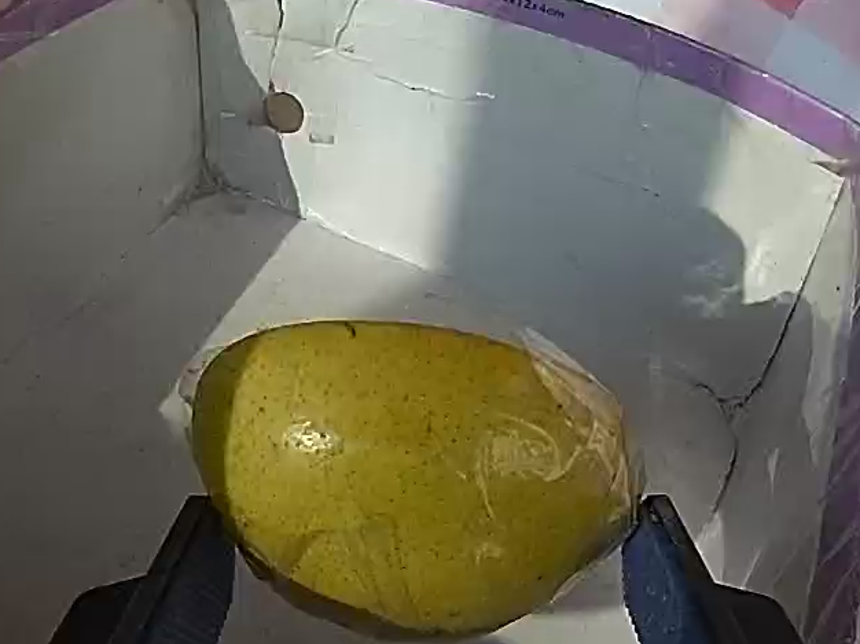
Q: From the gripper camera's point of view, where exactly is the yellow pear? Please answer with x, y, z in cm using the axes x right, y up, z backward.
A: -0.2, -1.8, -9.4
